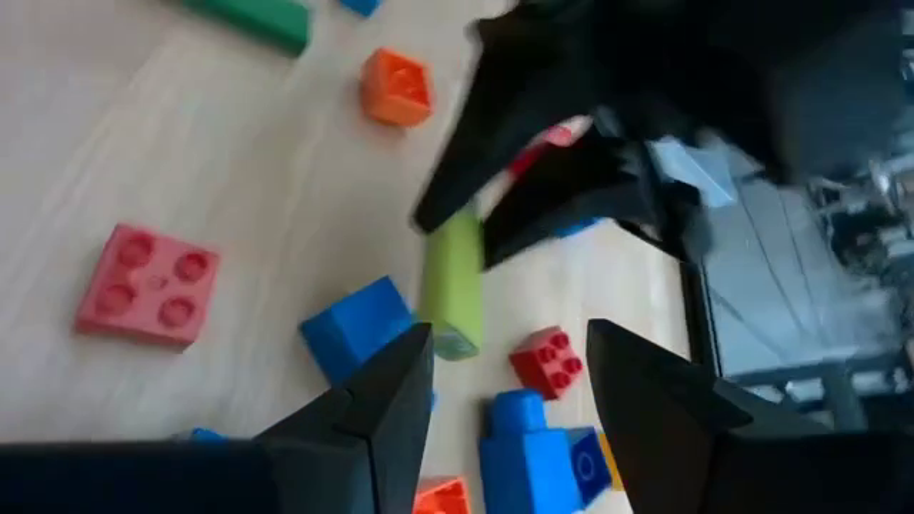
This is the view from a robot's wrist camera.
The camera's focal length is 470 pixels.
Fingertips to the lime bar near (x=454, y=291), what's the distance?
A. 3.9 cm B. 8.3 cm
A.
